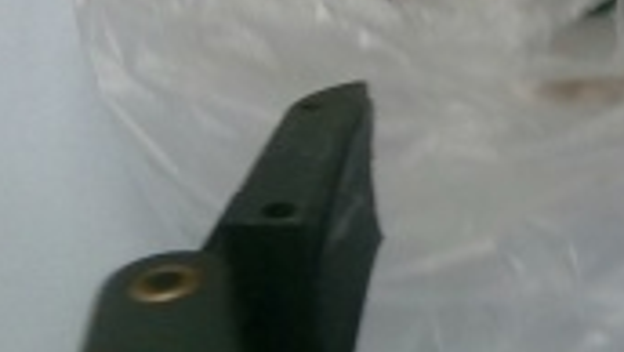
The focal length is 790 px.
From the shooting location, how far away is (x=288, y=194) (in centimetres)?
7.7

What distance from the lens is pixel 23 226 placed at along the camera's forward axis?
0.742ft

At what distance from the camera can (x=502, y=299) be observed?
19.4 centimetres

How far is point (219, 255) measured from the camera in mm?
73

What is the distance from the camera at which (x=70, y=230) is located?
8.83 inches

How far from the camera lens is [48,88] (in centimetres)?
26.1

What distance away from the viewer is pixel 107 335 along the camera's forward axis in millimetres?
66

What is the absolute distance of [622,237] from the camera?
7.79 inches

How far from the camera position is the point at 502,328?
0.19m
